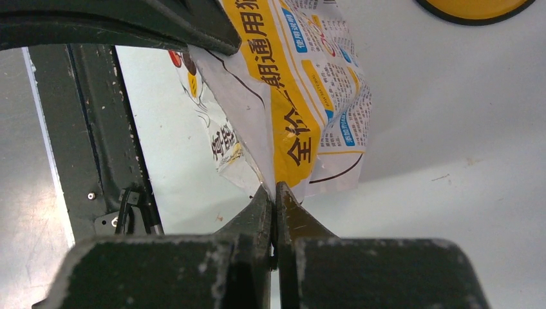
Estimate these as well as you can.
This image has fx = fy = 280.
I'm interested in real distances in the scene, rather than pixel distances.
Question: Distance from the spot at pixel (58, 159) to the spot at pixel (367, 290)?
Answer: 489 mm

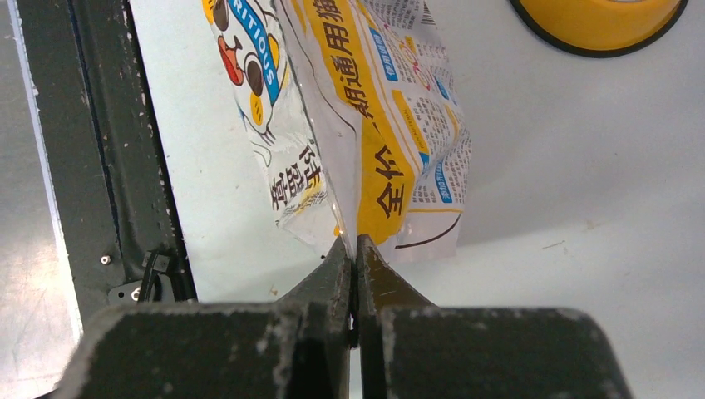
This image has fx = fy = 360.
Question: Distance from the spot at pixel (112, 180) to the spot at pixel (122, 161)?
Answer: 24 mm

